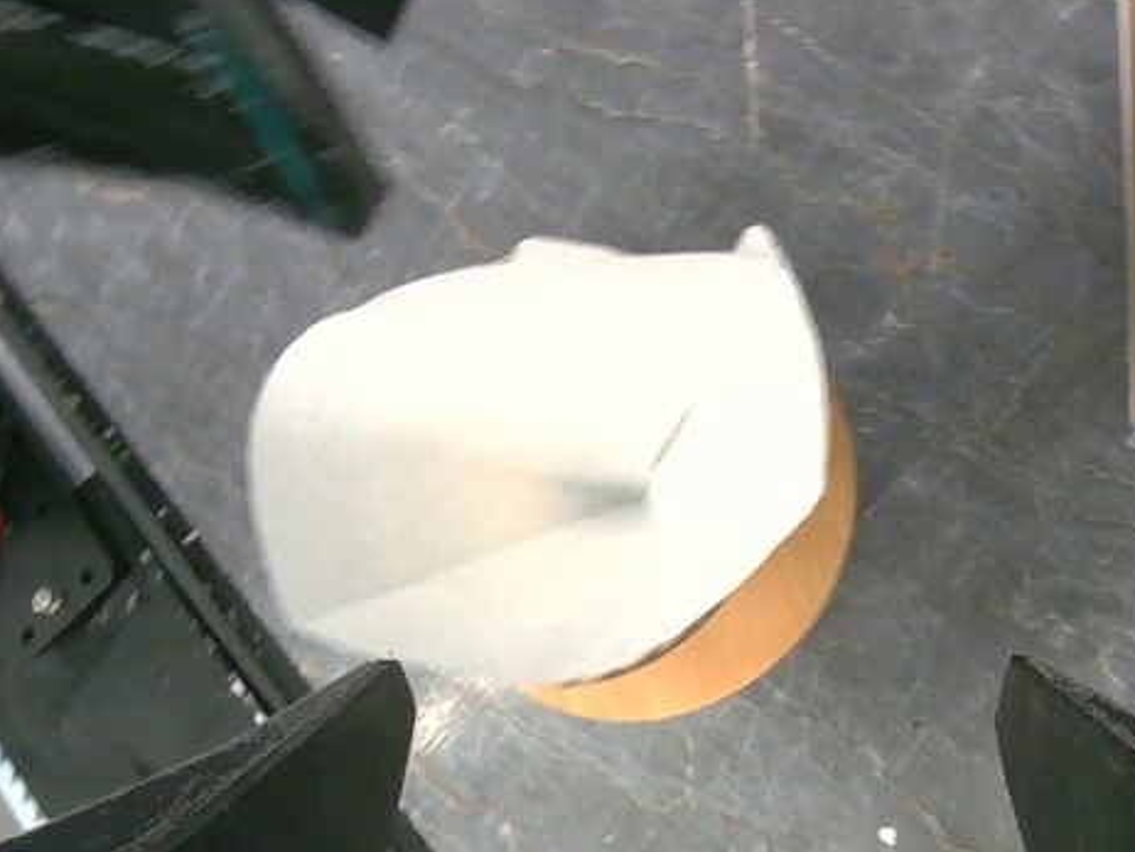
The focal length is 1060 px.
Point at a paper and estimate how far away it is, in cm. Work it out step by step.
Position in the image: (541, 426)
Edge pixels: (253, 476), (830, 445)
Apparent size = sqrt((830 - 253)^2 + (476 - 445)^2) = 578 px
True size ≈ 11.6 cm
Depth = focal length * true size / apparent size = 1060 * 11.6 / 578 = 21.3 cm
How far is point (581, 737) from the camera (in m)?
0.43
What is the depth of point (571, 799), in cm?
42.9
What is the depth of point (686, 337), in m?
0.20
